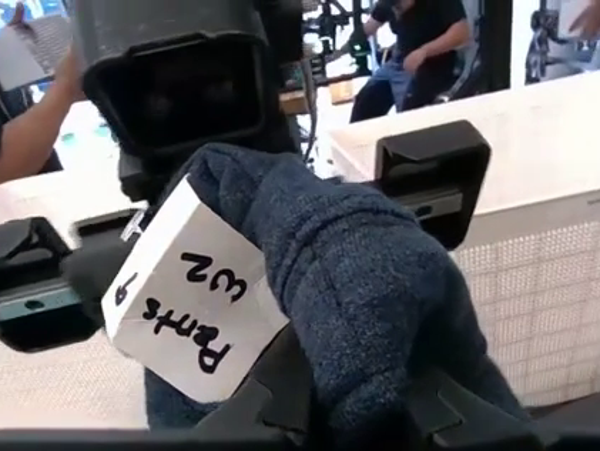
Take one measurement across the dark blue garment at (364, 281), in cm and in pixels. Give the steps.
Physical size ≈ 3.0 cm
Edges: (293, 323), (434, 241)
Size in pixels = √((434 − 293)² + (323 − 241)²) = 163 px
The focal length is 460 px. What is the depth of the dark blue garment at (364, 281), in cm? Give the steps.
Depth = focal length × physical size ÷ size in pixels = 460 × 3.0 ÷ 163 = 8.5 cm
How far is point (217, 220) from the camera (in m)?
0.109
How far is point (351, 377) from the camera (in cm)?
7.3
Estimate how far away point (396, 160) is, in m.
0.147
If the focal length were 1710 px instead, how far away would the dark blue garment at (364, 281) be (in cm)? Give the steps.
Depth = focal length × physical size ÷ size in pixels = 1710 × 3.0 ÷ 163 = 31.5 cm
